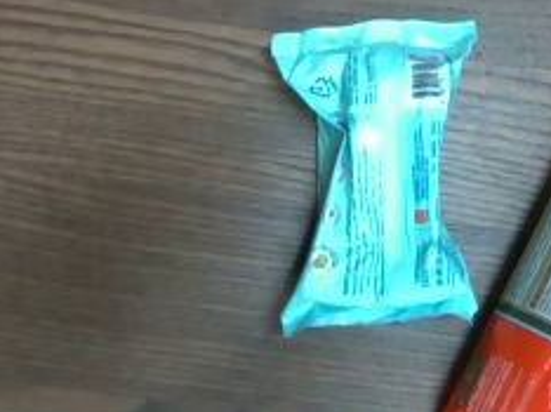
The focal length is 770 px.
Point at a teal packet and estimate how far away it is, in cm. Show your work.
Pixel: (368, 71)
Edges: (373, 22), (384, 321)
Apparent span = √((384 − 373)² + (321 − 22)²) = 299 px
Physical span ≈ 12.3 cm
Distance from the camera = focal length × physical span ÷ apparent span = 770 × 12.3 ÷ 299 = 31.7 cm
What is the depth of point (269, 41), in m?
0.330
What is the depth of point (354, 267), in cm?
30.2
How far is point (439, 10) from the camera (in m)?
0.338
